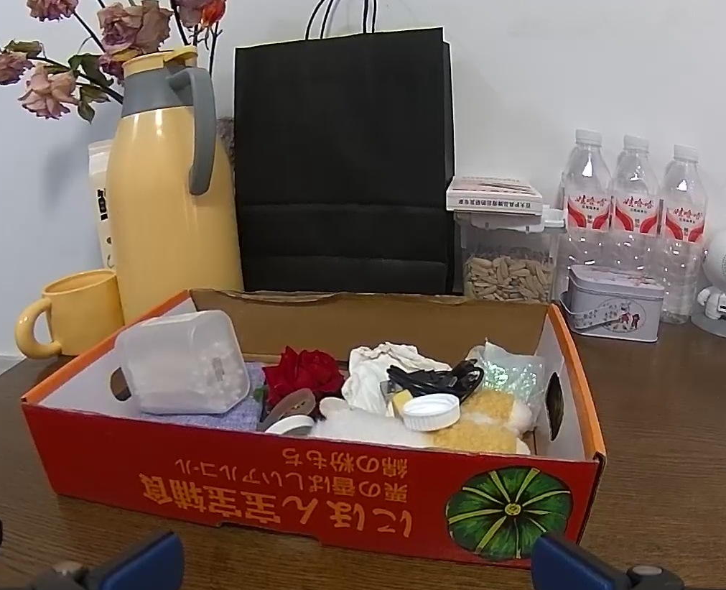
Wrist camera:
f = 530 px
camera-to-surface at (x=443, y=522) distance:
23.4 cm
estimated depth of the surface at (x=363, y=177):
59.9 cm
the surface at (x=376, y=119) depth value:
57.6 cm
